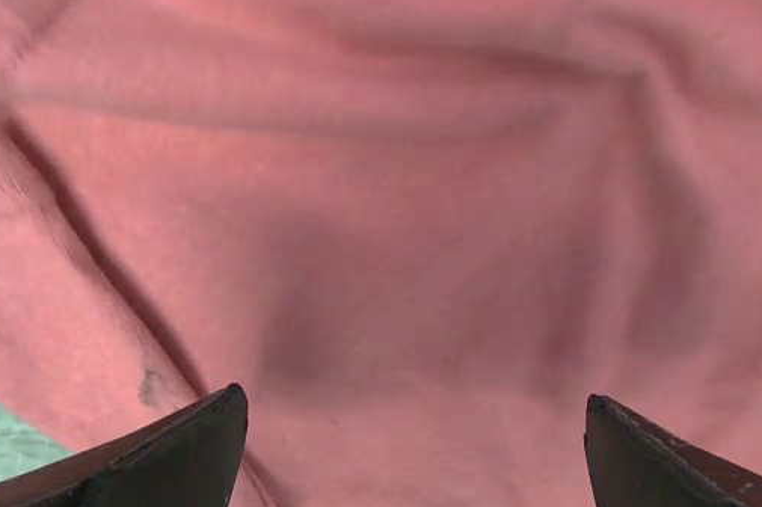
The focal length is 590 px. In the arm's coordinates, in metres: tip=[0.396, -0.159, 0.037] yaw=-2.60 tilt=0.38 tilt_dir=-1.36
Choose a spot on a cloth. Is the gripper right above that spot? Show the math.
Cloth: pixel (424, 205)
Going straight down, the gripper lands at: (406, 354)
Error right in the picture ~ 0.005 m
Error up in the picture ~ 0.044 m
Picture right, in the arm's axes = (cos(yaw), sin(yaw)) = (cos(-2.60), sin(-2.60)) = (-0.857, -0.516)
Picture up, in the arm's axes = (-sin(yaw), cos(yaw)) = (0.516, -0.857)
Move = error right * picture right + error up * picture up = 0.005 * (-0.857, -0.516) + 0.044 * (0.516, -0.857) = (0.018, -0.040) m
New position = tip + move = (0.396, -0.159) + (0.018, -0.040) = (0.414, -0.199) m
Length of the move = sqrt(0.018**2 + (-0.040)**2) = 0.044 m
Lined up (within 0.02 m)? 0.044 >= 0.02, so no
